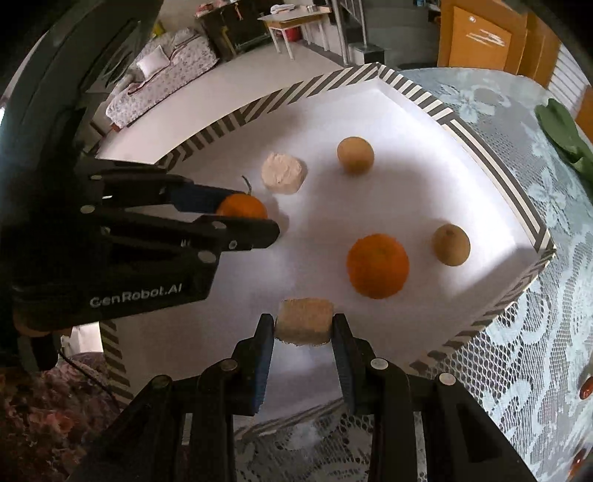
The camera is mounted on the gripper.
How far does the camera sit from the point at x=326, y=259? 14.5 centimeters.
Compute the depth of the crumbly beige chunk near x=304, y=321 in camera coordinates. 11.4 centimeters.
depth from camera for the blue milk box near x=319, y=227 Not visible.
